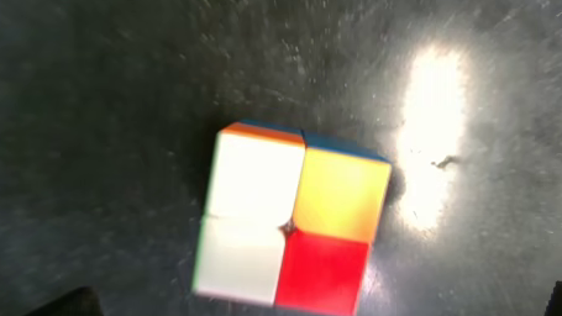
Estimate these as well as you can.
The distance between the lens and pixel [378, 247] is 175mm.
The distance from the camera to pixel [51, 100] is 169mm.
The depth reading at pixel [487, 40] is 163mm.
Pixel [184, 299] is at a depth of 180mm.
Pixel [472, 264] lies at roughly 176mm from the camera.
